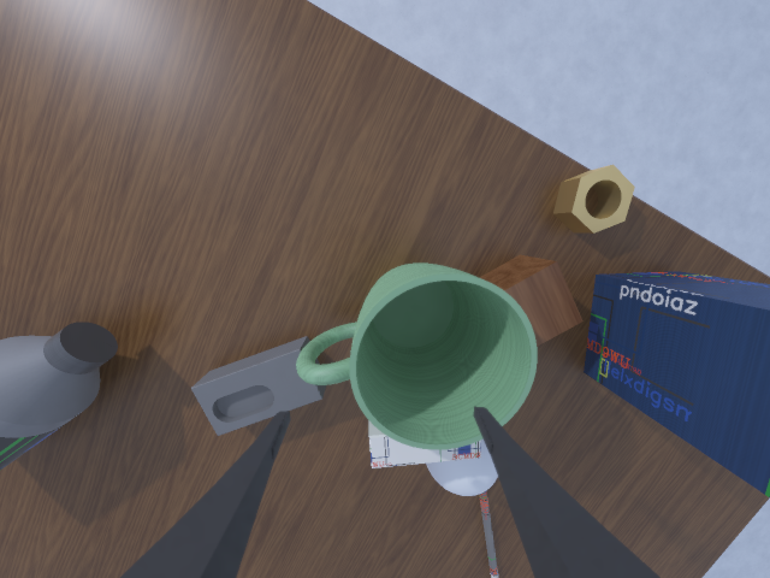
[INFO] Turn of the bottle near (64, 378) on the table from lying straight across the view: 34 degrees
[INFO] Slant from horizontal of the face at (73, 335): 90 degrees
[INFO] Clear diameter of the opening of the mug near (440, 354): 7.7 centimeters
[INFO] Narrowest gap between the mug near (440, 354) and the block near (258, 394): 1.6 centimeters
